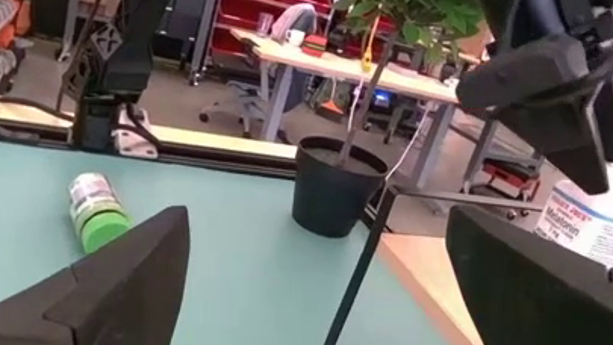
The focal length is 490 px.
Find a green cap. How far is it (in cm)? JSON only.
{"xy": [108, 223], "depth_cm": 43.4}
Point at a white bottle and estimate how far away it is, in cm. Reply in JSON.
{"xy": [592, 223], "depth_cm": 30.5}
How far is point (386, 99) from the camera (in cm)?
439.7
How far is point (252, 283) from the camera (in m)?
0.478
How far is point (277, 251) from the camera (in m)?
0.545
